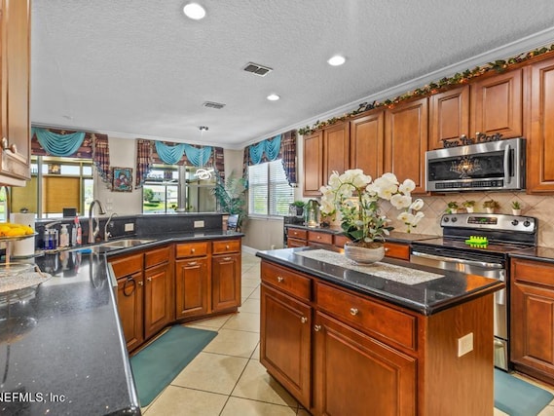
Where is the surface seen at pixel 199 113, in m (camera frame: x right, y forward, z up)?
(-1.25, 4.72, 1.50)

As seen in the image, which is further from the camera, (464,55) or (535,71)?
(464,55)

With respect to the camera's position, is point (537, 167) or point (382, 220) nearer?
point (382, 220)

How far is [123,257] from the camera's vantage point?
230cm

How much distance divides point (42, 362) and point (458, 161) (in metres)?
3.33

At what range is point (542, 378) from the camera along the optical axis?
2.26 m

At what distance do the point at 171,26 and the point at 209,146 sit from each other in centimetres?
463

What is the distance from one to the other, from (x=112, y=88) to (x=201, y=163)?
3.23 meters

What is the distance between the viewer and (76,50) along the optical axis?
2.69 metres

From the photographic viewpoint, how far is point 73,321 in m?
0.91

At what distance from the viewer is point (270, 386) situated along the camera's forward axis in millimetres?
2133

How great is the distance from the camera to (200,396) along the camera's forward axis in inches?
79.6

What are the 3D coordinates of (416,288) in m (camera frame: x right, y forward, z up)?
(0.62, 1.36, -0.36)

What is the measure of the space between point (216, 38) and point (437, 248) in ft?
8.88

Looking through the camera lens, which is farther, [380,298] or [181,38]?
[181,38]

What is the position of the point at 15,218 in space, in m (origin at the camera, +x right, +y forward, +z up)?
(-1.73, 1.91, -0.07)

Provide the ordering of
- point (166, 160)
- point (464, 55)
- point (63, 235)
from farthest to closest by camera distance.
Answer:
point (166, 160), point (464, 55), point (63, 235)

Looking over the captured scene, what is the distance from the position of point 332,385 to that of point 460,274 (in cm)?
89

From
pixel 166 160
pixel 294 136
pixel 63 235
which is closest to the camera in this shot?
pixel 63 235

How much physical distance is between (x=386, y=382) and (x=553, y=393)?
1.79 m

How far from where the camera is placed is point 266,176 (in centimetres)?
652

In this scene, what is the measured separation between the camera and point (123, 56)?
2.84m

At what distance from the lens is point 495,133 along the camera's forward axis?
272 centimetres
